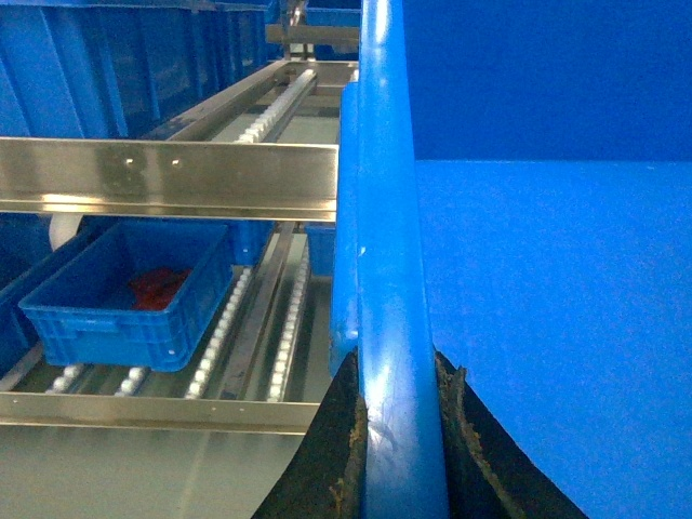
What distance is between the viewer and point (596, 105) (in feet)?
0.906

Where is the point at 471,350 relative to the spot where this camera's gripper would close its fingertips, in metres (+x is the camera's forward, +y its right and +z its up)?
(0.146, 0.056, -0.023)

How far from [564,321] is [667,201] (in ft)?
0.410

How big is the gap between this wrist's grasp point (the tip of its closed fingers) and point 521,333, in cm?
17.4

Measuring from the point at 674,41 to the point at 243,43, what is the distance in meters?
1.044

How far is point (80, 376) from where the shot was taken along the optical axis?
0.956m

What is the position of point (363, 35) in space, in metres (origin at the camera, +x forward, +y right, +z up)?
(0.154, 0.003, 0.083)

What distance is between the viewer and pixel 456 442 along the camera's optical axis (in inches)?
2.80

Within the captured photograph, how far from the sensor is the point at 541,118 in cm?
28.4

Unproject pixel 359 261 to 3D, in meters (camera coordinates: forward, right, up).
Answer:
(0.099, 0.001, 0.002)

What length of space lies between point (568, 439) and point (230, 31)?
103.2 cm

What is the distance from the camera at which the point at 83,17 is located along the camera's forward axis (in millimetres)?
474

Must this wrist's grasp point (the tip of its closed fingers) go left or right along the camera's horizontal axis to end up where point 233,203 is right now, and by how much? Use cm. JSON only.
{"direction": "left", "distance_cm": 17.2}

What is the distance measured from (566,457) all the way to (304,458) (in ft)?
0.651

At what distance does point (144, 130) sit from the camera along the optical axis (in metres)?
0.601

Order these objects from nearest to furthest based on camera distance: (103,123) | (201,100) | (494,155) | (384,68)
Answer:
(384,68)
(494,155)
(103,123)
(201,100)

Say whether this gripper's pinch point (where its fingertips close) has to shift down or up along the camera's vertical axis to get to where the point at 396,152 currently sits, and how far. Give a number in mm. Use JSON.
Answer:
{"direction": "up", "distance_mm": 53}

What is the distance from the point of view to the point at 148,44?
1.958 feet

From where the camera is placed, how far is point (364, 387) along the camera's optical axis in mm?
80

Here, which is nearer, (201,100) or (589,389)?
(589,389)

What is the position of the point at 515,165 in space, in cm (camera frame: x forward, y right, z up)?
(30.9, 11.2, 7.4)

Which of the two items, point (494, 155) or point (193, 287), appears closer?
point (494, 155)

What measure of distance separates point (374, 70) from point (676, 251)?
250 millimetres

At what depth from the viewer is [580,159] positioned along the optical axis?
0.310m

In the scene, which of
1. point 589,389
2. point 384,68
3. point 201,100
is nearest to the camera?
point 384,68

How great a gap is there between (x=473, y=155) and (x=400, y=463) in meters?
0.273

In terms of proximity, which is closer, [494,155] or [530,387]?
[530,387]
